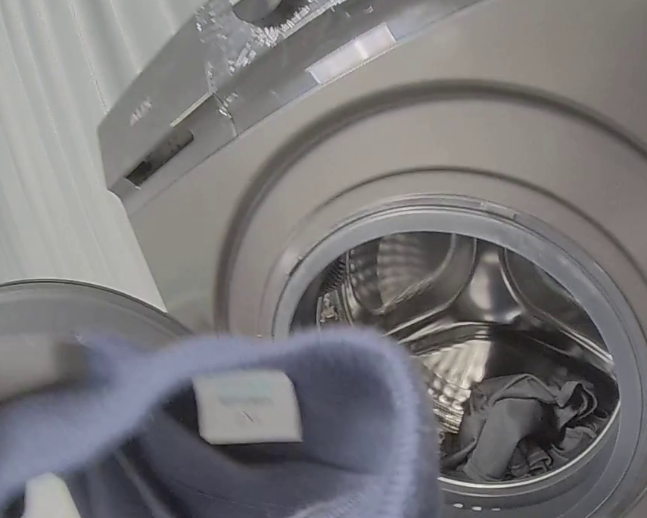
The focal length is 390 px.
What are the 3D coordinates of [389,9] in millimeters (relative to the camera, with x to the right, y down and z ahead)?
(42, -150, 223)

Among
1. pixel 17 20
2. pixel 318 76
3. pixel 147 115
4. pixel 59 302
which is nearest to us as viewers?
pixel 318 76

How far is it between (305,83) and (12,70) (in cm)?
197.9

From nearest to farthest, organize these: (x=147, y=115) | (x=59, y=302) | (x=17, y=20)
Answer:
(x=59, y=302)
(x=147, y=115)
(x=17, y=20)

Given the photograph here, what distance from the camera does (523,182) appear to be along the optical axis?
227mm

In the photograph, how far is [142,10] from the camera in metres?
0.96

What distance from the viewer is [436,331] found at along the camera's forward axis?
59.8 centimetres

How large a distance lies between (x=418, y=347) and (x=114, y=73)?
115.8 cm

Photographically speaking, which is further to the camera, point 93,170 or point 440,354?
point 93,170

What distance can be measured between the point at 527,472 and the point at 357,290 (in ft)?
1.23

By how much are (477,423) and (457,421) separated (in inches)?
4.75

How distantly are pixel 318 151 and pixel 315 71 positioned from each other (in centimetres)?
5.6

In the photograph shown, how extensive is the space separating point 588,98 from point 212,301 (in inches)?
13.86

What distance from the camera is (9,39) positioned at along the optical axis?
139.6 cm

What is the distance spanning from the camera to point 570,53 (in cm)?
18.5

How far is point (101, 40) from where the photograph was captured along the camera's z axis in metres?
1.07

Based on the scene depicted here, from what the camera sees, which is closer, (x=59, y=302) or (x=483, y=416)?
(x=59, y=302)

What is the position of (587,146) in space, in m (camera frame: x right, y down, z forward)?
(0.144, -0.065, 0.198)

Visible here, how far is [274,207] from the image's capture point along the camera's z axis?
0.33 metres

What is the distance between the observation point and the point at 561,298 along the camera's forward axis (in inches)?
18.75

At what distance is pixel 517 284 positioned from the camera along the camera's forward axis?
0.50 meters

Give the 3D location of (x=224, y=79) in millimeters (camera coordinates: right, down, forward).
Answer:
(-72, -140, 289)

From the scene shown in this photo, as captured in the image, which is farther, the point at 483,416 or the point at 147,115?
the point at 483,416
